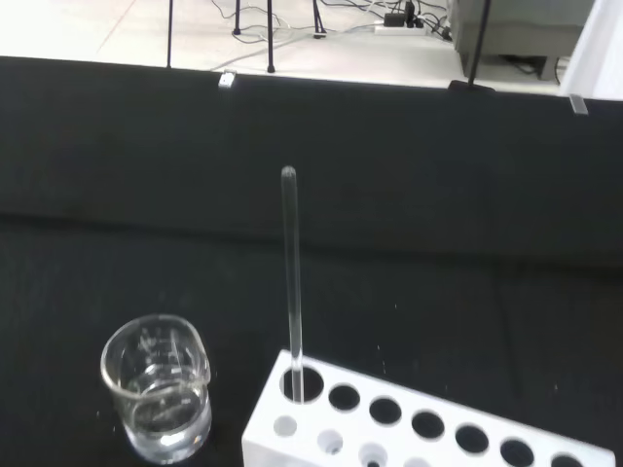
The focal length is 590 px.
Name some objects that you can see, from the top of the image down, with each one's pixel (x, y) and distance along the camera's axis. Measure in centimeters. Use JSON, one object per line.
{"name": "black power adapter", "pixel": [390, 19], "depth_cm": 269.7}
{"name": "white power strip", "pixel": [380, 29], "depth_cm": 268.5}
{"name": "glass stirring rod", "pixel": [289, 203], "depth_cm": 33.2}
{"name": "clear glass beaker", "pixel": [156, 369], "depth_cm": 46.6}
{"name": "white power strip", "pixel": [355, 419], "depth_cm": 39.0}

